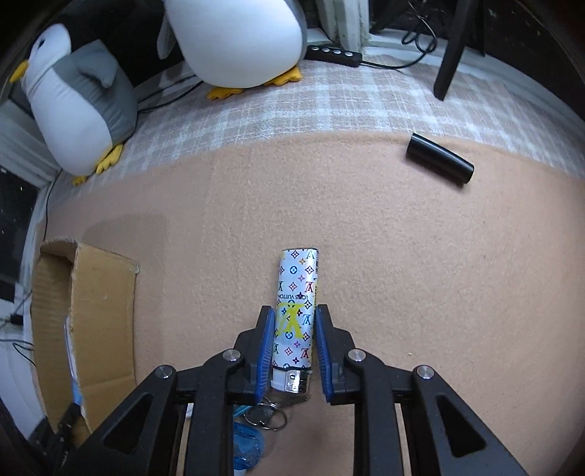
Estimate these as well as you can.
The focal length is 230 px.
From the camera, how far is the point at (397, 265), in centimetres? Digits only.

12.5

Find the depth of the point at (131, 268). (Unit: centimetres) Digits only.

15.4

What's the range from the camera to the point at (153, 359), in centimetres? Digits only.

14.0

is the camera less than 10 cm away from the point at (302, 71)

no

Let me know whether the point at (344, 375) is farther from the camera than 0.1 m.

no

